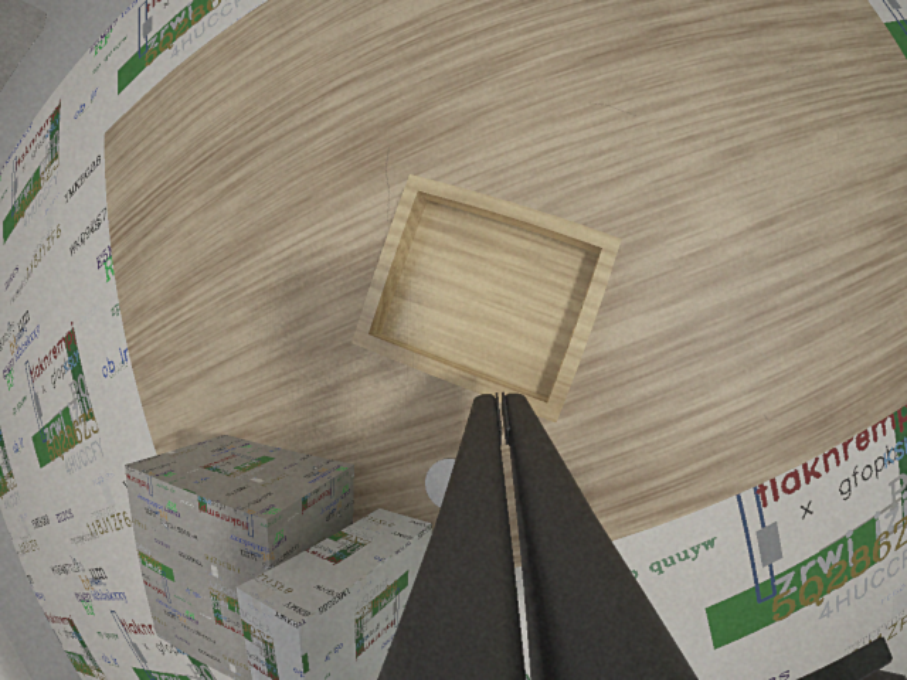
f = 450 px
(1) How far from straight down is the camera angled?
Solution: about 13 degrees
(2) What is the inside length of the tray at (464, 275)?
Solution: about 7.4 cm
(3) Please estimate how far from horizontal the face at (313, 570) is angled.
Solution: about 90 degrees
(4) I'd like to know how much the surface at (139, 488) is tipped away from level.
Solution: about 0 degrees
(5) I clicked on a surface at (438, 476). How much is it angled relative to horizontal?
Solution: about 0 degrees
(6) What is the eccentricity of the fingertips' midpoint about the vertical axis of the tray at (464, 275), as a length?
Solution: about 3.5 cm
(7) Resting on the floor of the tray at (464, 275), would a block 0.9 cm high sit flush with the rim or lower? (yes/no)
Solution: yes
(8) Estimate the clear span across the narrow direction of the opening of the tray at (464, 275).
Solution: about 6.0 cm
